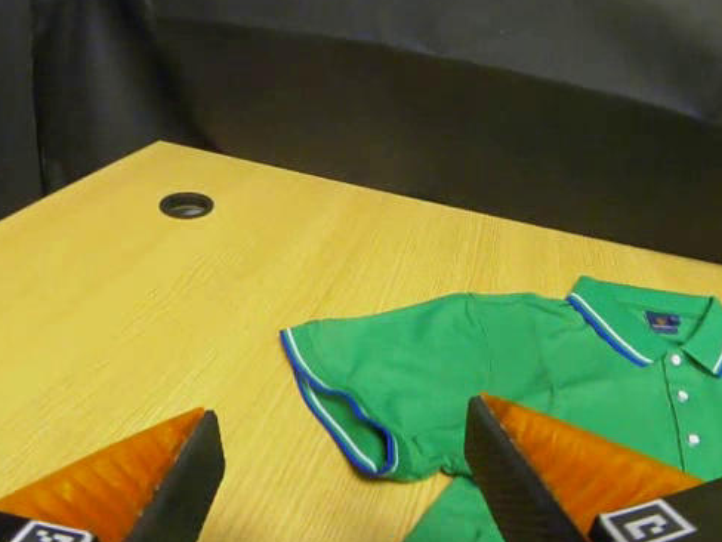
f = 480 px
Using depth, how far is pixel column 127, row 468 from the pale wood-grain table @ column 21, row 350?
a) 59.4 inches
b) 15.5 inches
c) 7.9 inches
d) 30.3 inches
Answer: c)
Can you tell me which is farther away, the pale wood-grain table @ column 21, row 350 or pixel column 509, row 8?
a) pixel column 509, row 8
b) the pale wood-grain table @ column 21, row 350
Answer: a)
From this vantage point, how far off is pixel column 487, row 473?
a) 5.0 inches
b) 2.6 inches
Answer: a)
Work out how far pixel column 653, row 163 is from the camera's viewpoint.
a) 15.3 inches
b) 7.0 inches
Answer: a)
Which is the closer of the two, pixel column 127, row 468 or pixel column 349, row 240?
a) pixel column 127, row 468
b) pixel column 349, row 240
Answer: a)
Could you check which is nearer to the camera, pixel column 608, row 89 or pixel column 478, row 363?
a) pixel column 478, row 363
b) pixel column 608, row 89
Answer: a)
